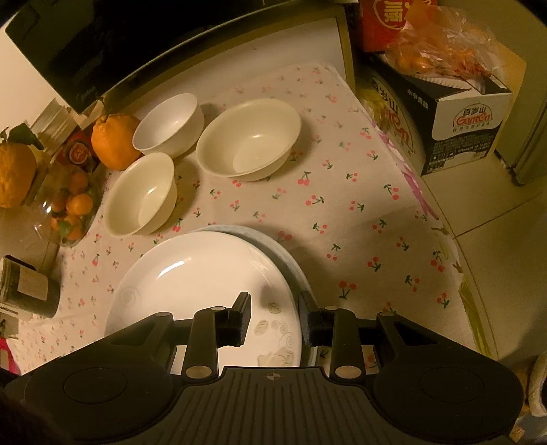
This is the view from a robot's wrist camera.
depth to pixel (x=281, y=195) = 254 millimetres.
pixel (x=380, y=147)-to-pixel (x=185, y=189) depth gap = 60 millimetres.
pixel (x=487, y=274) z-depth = 414 millimetres.
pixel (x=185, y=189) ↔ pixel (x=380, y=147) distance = 232 millimetres.
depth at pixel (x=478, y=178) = 494 millimetres.
